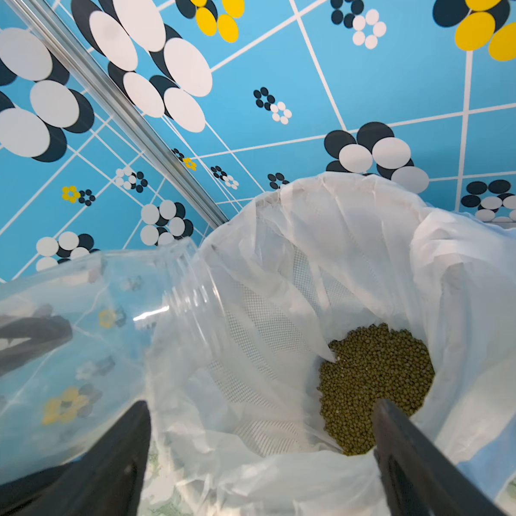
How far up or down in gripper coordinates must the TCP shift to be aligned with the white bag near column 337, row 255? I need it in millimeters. 49mm down.
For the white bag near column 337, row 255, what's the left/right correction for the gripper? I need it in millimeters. 84mm to the right.
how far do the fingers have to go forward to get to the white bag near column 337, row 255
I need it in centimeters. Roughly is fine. Approximately 21cm.
